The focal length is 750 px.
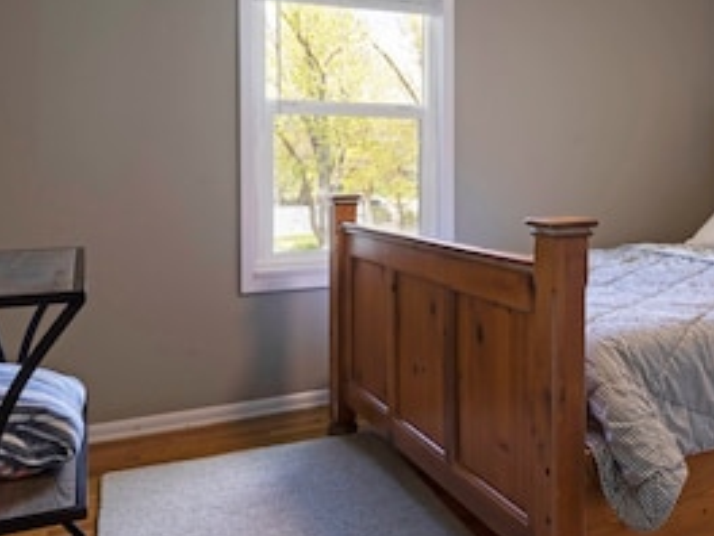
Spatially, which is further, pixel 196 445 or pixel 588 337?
pixel 196 445

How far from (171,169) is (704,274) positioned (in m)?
2.23

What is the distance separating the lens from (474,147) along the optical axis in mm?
3725

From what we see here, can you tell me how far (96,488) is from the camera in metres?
2.98

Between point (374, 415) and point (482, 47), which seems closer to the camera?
point (374, 415)

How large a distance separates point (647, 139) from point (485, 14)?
4.05 ft

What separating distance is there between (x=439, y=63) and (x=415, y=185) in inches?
24.2

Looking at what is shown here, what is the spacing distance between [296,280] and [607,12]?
220 cm

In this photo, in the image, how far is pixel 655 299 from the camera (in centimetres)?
231

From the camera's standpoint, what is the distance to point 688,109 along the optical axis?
4115 mm

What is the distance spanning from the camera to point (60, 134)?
3270mm

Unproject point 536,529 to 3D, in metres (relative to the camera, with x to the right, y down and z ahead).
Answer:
(0.44, 0.61, 1.82)

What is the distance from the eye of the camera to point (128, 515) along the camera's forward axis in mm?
2715

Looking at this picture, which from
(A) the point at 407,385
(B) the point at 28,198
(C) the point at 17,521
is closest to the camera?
(C) the point at 17,521

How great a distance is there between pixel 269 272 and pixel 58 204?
856 mm

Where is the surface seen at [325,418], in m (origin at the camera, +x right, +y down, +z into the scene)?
(-0.09, 0.63, 3.51)

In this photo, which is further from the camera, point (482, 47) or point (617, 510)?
point (482, 47)

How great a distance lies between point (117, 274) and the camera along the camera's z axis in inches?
133

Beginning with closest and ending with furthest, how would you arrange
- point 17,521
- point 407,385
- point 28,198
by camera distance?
point 17,521
point 407,385
point 28,198

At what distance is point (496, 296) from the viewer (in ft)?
6.48

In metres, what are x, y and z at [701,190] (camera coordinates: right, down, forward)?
(2.08, -0.45, 4.21)

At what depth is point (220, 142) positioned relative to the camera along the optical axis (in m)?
3.42

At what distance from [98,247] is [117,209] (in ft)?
0.54
